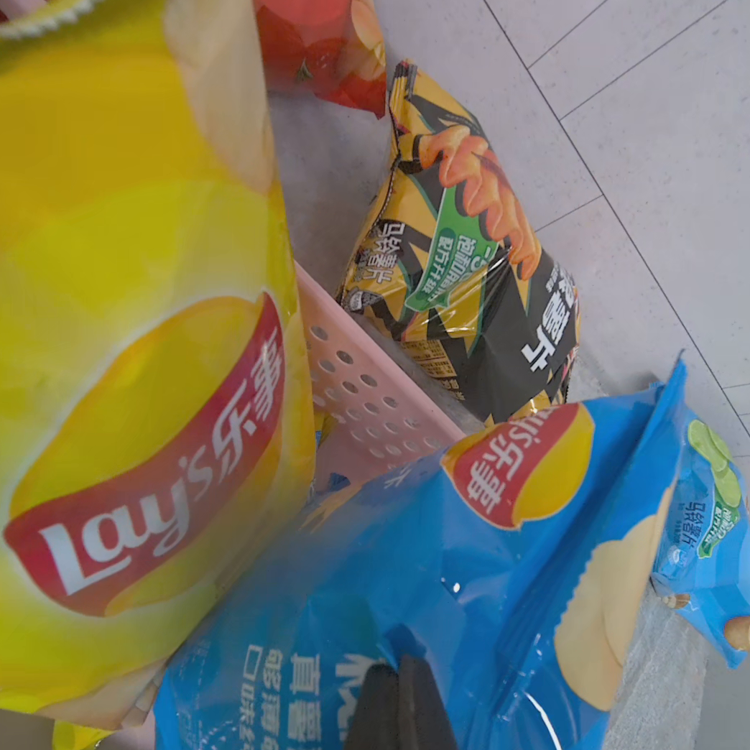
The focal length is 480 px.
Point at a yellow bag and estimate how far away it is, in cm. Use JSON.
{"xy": [21, 442], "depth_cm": 7.5}
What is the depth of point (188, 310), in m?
0.09
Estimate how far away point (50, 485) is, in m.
0.08
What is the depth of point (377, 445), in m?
0.26
